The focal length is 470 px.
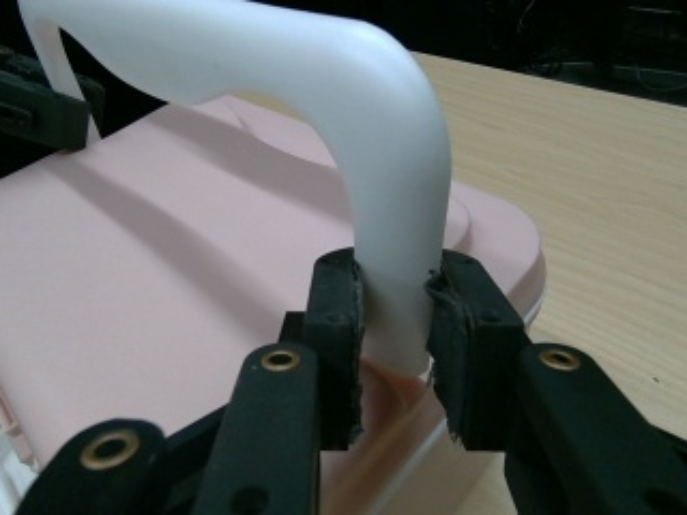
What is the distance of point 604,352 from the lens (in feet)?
0.888

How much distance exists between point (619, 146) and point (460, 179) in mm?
144

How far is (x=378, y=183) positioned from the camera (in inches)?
3.33

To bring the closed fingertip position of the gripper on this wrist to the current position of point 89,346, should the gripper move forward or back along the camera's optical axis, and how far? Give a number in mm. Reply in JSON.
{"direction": "forward", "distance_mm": 20}

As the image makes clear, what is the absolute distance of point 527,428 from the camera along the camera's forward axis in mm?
69

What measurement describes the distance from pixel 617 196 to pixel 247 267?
32.6 centimetres

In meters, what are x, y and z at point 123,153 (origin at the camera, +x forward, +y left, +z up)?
(0.218, 0.102, 0.048)

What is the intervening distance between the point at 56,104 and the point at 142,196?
2.33 inches

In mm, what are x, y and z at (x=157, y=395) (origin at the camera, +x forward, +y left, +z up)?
(109, 43, -32)

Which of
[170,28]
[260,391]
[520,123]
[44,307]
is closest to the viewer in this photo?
[260,391]

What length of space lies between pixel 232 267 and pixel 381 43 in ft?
0.322

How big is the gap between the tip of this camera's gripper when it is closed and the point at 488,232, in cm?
6.3

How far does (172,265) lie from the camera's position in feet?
0.538

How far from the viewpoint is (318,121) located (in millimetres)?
85

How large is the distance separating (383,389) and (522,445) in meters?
0.037

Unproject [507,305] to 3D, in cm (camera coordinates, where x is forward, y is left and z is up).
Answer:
(7.8, -2.8, -0.8)

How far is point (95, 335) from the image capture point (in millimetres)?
137

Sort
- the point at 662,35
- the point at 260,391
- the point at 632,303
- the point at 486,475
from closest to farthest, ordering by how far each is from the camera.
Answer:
the point at 260,391
the point at 486,475
the point at 632,303
the point at 662,35

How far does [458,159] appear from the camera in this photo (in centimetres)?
42.5

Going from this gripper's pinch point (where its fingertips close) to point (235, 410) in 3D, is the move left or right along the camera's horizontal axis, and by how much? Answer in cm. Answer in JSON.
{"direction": "left", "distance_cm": 2.5}

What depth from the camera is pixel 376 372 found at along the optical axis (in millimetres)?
108

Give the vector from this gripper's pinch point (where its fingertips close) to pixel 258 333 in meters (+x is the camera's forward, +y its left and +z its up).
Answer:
(0.012, 0.034, -0.014)

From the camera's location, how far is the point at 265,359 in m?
0.069

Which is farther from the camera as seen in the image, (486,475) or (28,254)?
(486,475)

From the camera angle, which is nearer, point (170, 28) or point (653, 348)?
point (170, 28)

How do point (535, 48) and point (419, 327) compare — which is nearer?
point (419, 327)

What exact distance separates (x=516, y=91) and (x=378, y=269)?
1.563 feet
